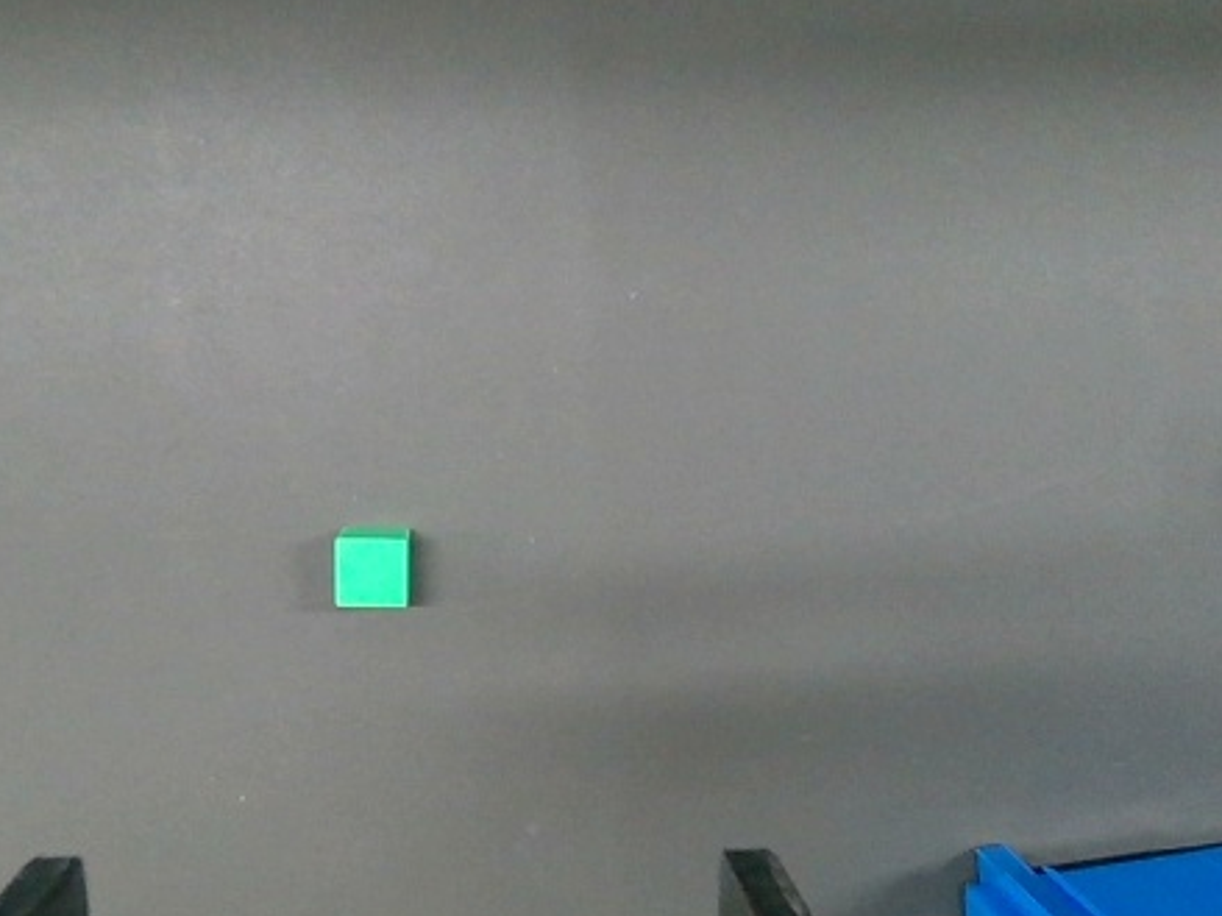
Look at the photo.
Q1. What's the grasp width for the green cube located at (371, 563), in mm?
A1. 39

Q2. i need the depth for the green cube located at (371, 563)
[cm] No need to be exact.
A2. 55

